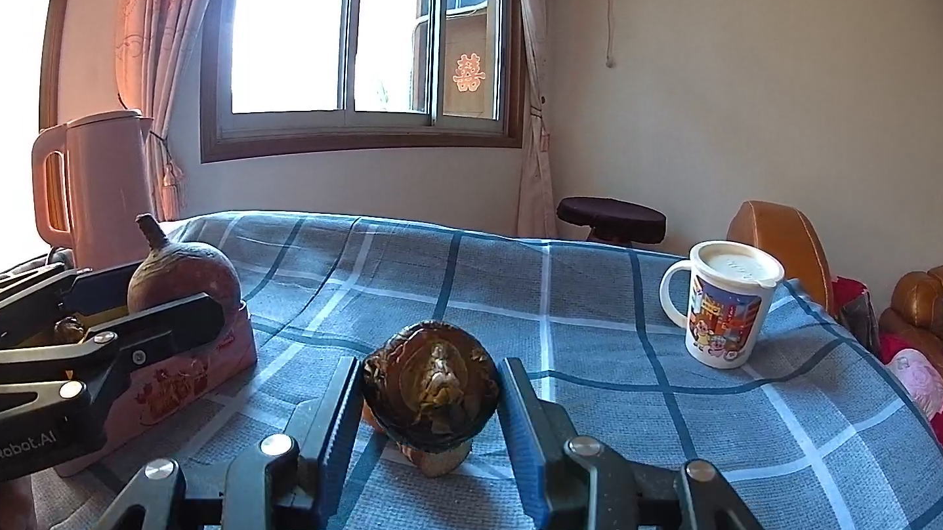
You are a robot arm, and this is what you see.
### closest to cam between the pink kettle and the dark wrinkled fruit @ (430,384)? Answer in a sentence.
Between the pink kettle and the dark wrinkled fruit @ (430,384), the lens is nearest to the dark wrinkled fruit.

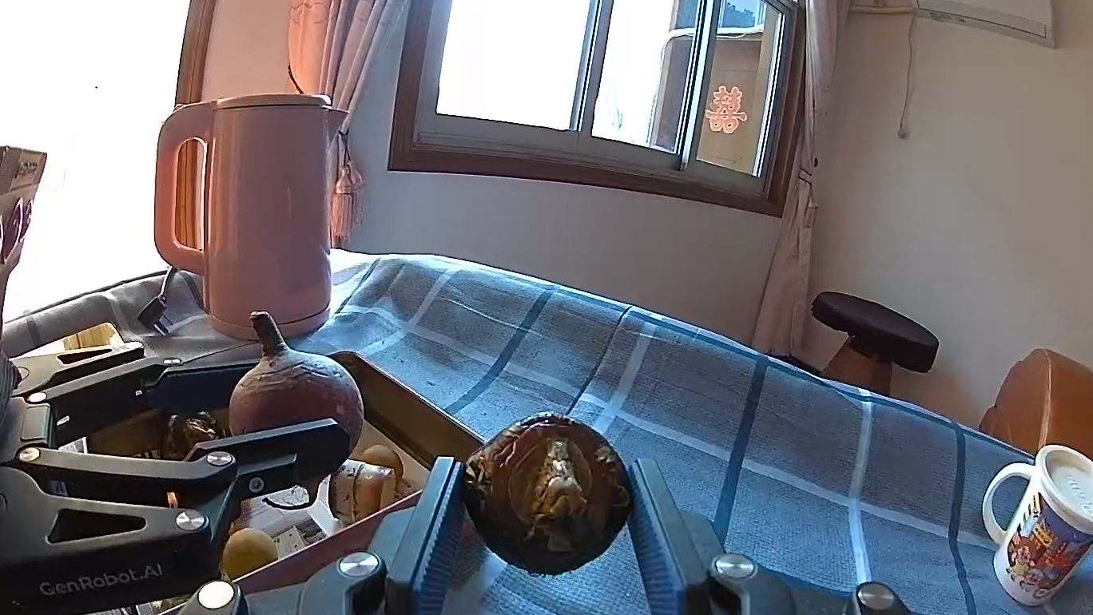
### closest to cam between the dark wrinkled fruit @ (546,487) and the pink kettle? Answer in a sentence.
Between the dark wrinkled fruit @ (546,487) and the pink kettle, the lens is nearest to the dark wrinkled fruit.

